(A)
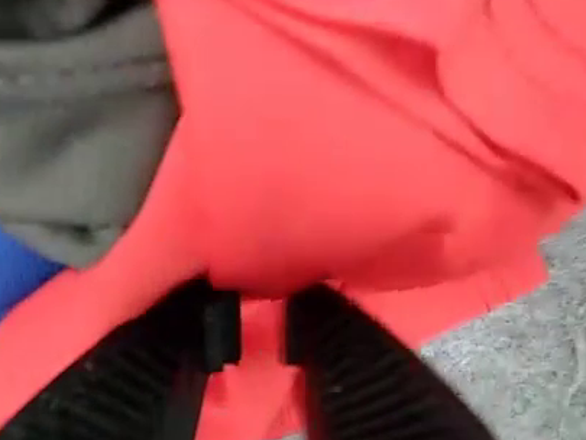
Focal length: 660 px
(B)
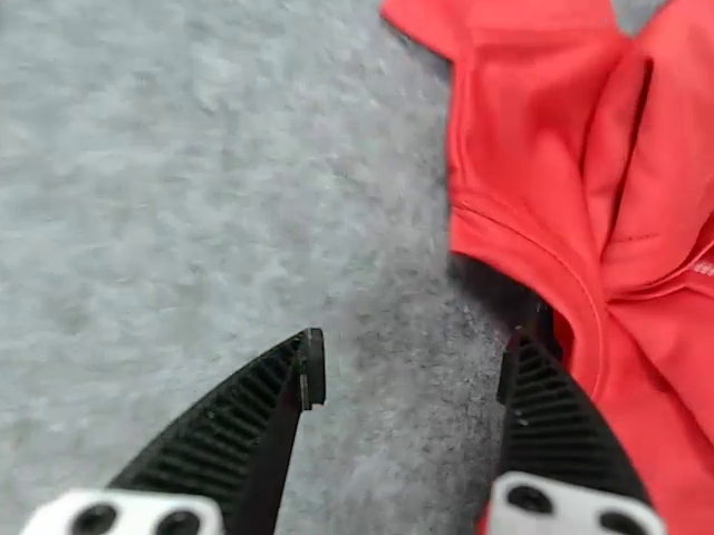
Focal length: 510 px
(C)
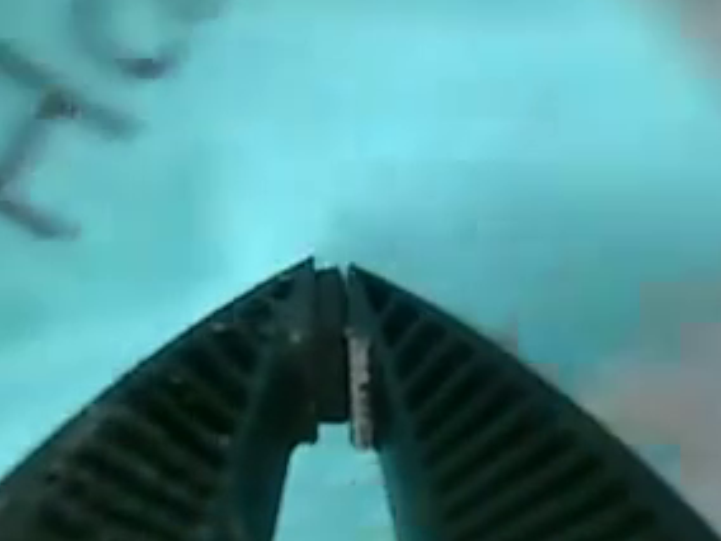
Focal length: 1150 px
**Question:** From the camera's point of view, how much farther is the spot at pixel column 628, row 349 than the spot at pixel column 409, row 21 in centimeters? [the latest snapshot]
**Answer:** 2 cm.

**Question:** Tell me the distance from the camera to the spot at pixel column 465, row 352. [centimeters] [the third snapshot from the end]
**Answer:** 19 cm.

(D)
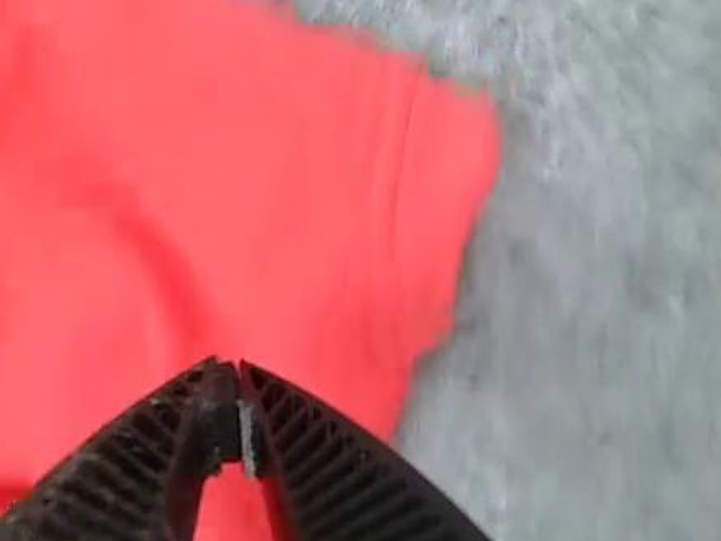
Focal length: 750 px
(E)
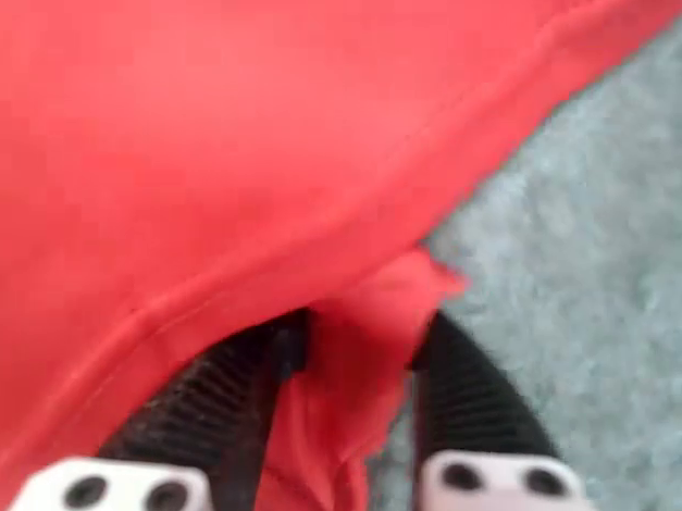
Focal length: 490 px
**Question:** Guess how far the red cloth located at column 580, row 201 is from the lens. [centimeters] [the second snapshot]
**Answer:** 19 cm.

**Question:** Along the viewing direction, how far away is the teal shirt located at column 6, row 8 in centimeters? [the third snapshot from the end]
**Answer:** 15 cm.

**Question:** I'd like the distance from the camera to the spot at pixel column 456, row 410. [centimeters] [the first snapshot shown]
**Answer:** 9 cm.

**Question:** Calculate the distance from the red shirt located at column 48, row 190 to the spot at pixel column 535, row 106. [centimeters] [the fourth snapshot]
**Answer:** 13 cm.

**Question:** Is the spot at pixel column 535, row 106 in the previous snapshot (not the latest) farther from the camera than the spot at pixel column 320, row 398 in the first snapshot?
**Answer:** Yes.

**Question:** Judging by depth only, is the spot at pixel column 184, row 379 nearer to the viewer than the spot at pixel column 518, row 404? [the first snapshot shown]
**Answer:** Yes.

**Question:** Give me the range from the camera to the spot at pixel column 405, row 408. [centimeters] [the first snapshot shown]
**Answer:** 9 cm.

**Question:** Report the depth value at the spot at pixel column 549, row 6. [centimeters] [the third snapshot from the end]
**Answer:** 14 cm.

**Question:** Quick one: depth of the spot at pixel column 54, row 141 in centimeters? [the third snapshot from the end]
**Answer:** 15 cm.

